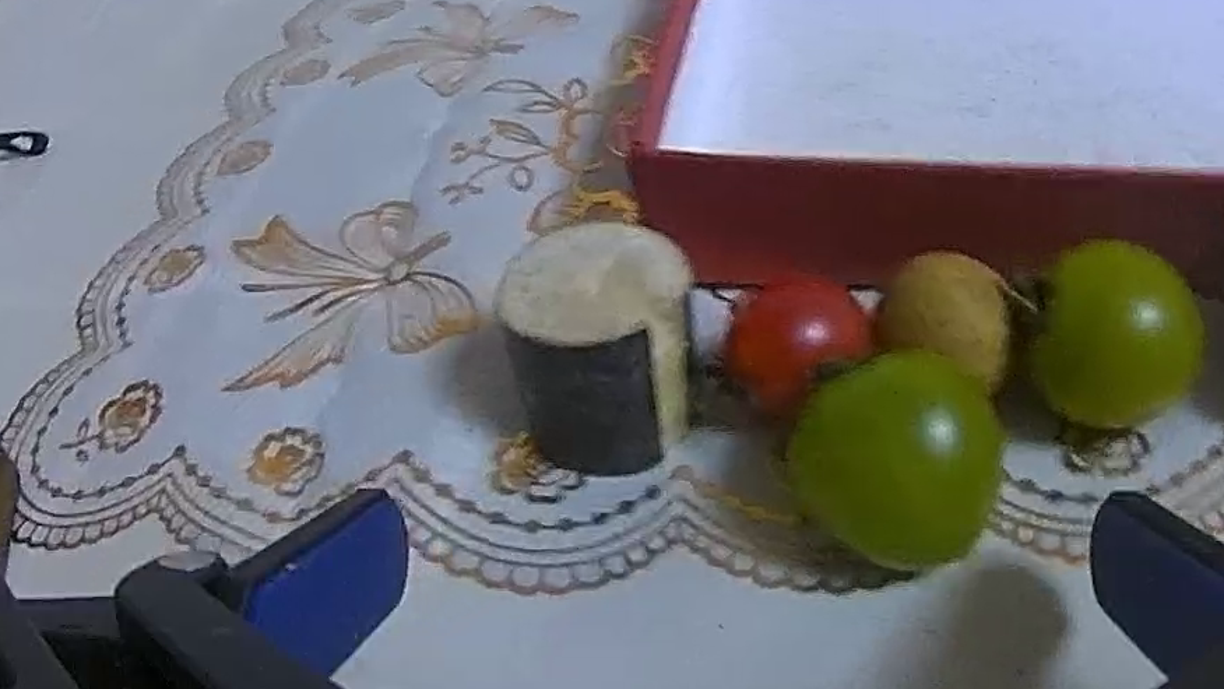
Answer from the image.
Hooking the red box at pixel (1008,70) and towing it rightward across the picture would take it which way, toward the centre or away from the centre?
away from the centre

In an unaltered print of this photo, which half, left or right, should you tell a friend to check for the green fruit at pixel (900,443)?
right

